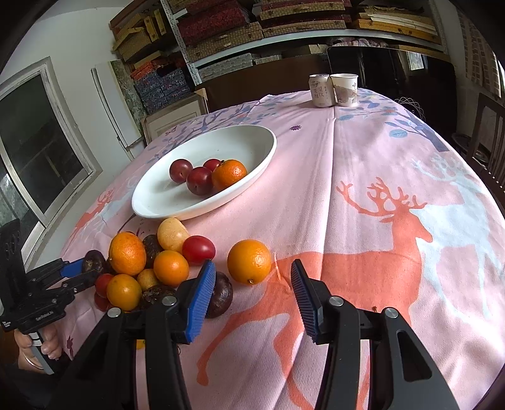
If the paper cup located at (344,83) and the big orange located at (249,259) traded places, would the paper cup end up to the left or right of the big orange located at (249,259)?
left
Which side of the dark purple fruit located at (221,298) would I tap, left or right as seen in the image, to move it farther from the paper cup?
right
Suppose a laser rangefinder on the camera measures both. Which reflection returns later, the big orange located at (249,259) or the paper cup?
the paper cup
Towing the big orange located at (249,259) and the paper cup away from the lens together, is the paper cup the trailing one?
no
